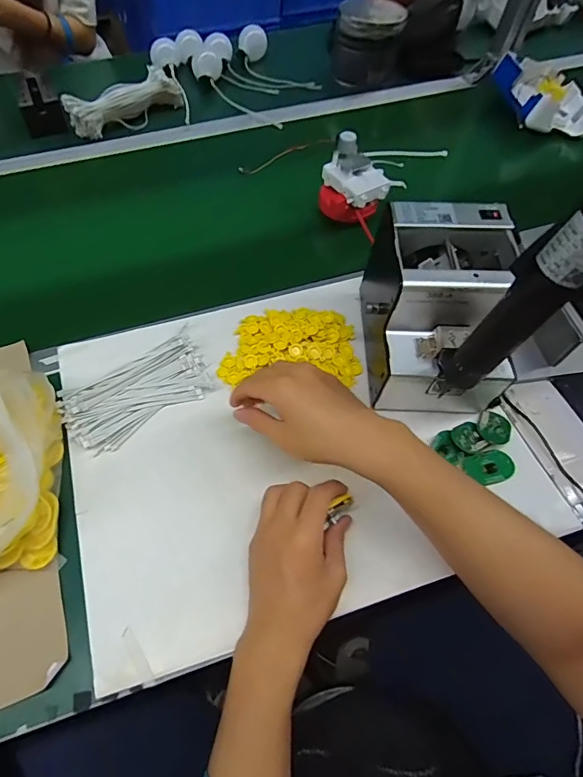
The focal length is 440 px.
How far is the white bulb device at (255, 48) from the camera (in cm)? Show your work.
Opposite edges: (247, 25), (315, 91)
Physical size ~ 19.0 cm
Apparent size = sqrt((315 - 247)**2 + (91 - 25)**2) = 95 px
Distance from the camera = focal length * physical size / apparent size = 440 * 19.0 / 95 = 88.0 cm
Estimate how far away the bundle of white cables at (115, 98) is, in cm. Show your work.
Opposite edges: (69, 122), (182, 87)
Physical size ~ 21.6 cm
Apparent size = sqrt((182 - 69)**2 + (122 - 87)**2) = 118 px
Distance from the camera = focal length * physical size / apparent size = 440 * 21.6 / 118 = 80.5 cm
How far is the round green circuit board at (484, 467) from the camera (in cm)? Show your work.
Opposite edges: (464, 472), (512, 460)
Physical size ~ 5.2 cm
Apparent size = sqrt((512 - 464)**2 + (472 - 460)**2) = 49 px
Distance from the camera = focal length * physical size / apparent size = 440 * 5.2 / 49 = 46.7 cm
